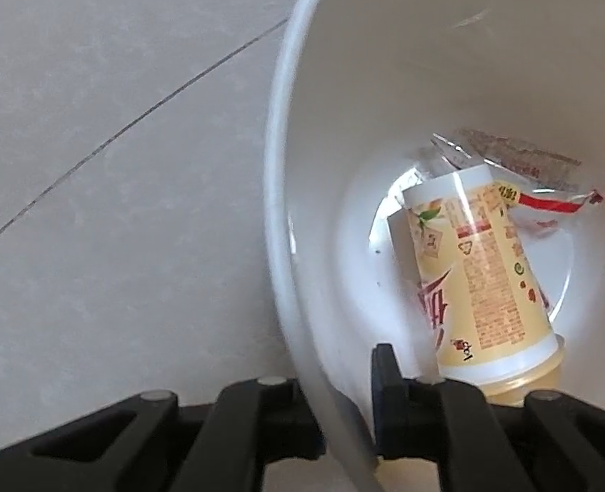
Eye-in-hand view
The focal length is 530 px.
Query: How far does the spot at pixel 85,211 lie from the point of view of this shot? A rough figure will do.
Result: 0.36m.
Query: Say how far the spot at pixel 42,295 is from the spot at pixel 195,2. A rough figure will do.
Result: 0.25m.
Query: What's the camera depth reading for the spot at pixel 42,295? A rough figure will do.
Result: 0.35m.
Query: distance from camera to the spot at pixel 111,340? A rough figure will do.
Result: 0.35m.
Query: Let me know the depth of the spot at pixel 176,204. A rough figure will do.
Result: 0.36m.
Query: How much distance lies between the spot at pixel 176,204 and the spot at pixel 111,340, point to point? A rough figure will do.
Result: 0.10m.
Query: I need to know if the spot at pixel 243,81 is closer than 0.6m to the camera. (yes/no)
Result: Yes.
